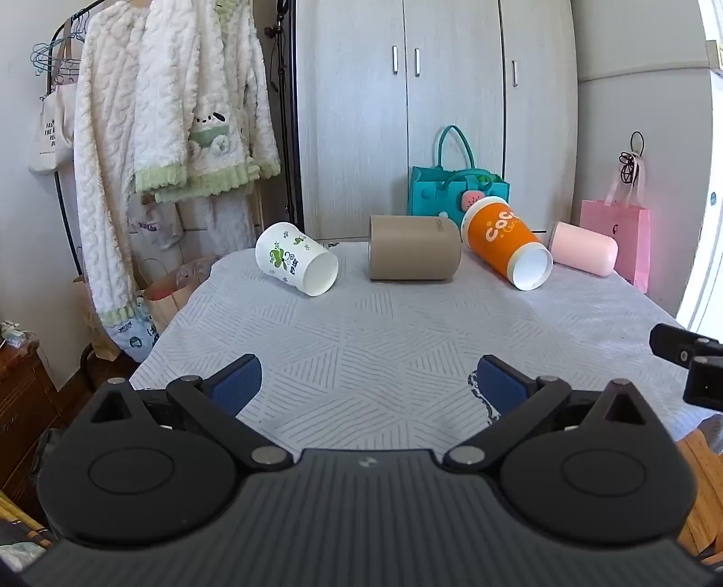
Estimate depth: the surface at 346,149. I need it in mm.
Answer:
1016 mm.
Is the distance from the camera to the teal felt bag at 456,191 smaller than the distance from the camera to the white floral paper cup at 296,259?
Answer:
No.
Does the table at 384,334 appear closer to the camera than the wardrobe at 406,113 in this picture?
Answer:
Yes.
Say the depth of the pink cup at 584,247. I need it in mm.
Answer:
413 mm.
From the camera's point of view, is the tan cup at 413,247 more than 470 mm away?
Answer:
No.
